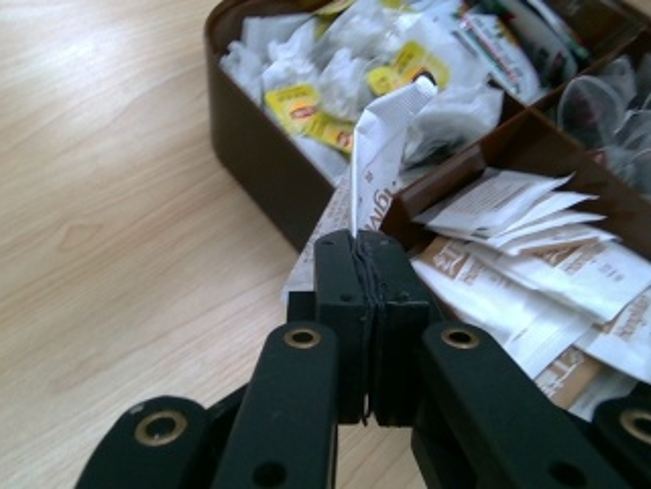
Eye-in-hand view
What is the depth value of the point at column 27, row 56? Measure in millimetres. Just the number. 253
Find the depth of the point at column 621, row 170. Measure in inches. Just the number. 9.2
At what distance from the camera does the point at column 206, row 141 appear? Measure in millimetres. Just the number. 245
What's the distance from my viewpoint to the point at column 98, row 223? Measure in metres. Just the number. 0.210
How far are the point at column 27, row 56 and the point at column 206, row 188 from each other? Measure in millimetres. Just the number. 141
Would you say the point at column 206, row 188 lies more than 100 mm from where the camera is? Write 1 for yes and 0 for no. 1
